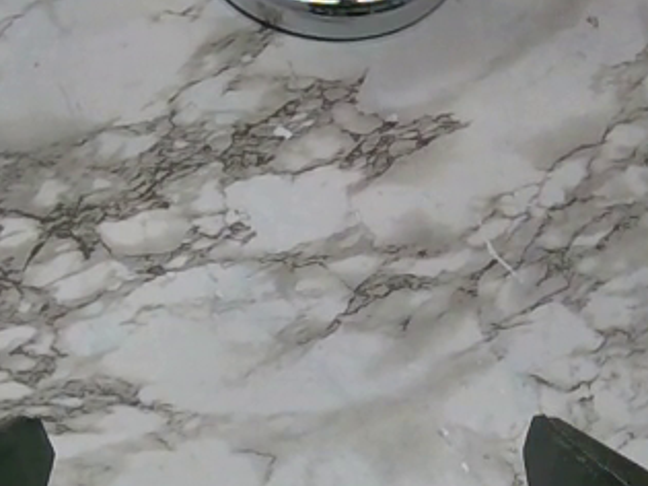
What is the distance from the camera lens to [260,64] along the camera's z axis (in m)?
0.417

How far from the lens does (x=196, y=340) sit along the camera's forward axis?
345 mm

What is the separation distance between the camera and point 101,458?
1.042 ft

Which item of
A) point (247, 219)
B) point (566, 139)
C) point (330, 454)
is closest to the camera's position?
point (330, 454)

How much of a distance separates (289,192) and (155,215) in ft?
0.206

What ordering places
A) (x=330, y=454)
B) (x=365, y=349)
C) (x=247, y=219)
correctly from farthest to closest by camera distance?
(x=247, y=219) > (x=365, y=349) > (x=330, y=454)

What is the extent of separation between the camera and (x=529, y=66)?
43.3 centimetres

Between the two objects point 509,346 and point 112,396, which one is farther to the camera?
point 509,346

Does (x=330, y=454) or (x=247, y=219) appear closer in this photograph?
(x=330, y=454)

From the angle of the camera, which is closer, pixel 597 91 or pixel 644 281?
pixel 644 281

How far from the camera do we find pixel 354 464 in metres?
0.325

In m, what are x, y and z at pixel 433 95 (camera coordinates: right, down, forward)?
(0.055, -0.073, 0.418)

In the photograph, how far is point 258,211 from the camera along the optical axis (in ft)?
1.238

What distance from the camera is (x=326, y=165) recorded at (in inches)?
15.45

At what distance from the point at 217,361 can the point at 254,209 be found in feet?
0.251

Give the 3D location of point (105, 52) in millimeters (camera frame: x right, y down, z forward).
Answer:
(-109, -94, 413)

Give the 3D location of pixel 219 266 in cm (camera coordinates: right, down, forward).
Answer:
(-4.7, 1.1, 36.2)

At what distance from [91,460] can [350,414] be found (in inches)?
4.23

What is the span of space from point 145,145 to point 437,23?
168 millimetres

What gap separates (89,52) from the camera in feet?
1.353

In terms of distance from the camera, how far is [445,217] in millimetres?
385

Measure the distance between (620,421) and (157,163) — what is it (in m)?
0.240

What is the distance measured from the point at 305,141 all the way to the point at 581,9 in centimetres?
17.8
